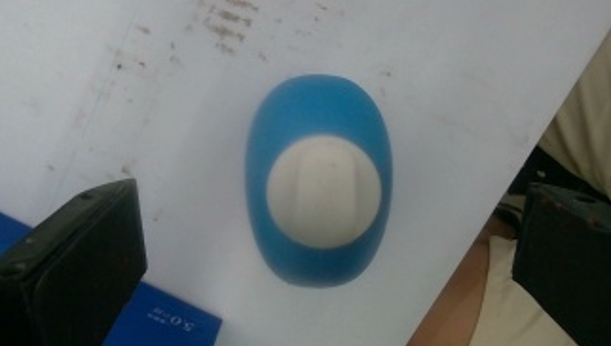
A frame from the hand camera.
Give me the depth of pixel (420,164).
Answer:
I'd say 32.0 cm.
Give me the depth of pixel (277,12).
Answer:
I'd say 29.5 cm.
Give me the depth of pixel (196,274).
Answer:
I'd say 32.4 cm.
